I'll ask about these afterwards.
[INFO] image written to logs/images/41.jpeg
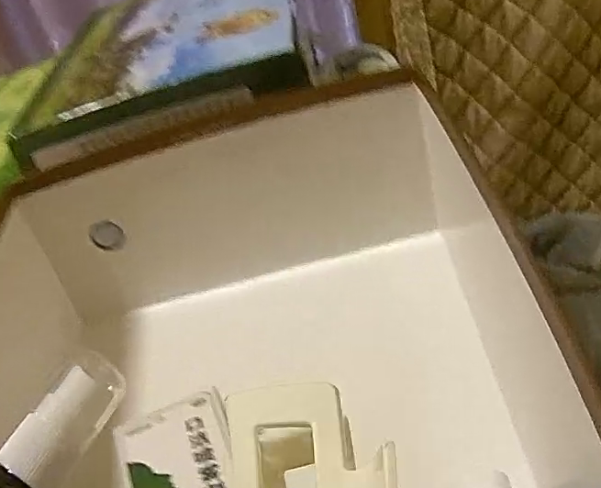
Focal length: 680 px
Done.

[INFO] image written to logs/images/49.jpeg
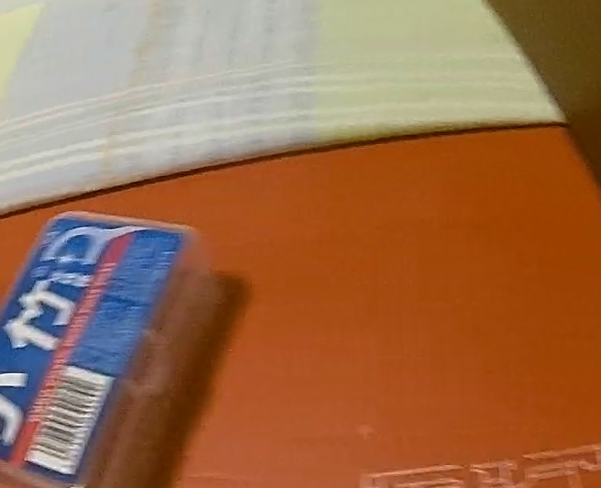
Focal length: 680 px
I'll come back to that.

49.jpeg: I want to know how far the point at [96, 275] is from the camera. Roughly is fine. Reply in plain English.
Roughly 183 mm.
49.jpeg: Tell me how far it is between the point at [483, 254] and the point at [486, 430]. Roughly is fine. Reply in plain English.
It comes to 57 mm.
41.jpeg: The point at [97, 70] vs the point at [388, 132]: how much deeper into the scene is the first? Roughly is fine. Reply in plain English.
About 88 mm further away.
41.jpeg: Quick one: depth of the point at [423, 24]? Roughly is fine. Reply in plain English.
Somewhere near 546 mm.
